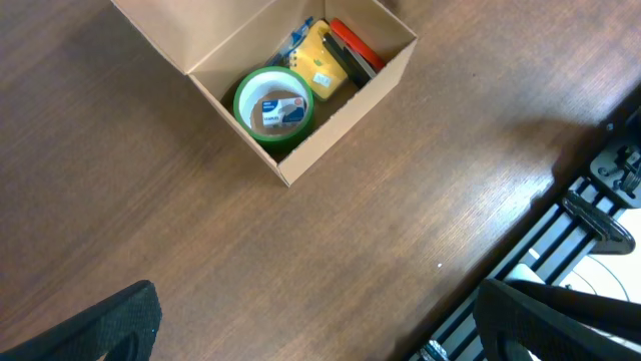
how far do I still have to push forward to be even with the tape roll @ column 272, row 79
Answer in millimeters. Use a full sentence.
The gripper's remaining advance to be level with the tape roll @ column 272, row 79 is 326 mm.
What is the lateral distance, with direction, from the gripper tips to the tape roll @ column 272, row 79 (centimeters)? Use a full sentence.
With respect to the gripper tips, the lateral displacement of the tape roll @ column 272, row 79 is 5.7 cm to the left.
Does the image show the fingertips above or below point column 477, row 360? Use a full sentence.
The fingertips appear above point column 477, row 360 in the image.
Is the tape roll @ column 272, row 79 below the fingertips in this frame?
No.
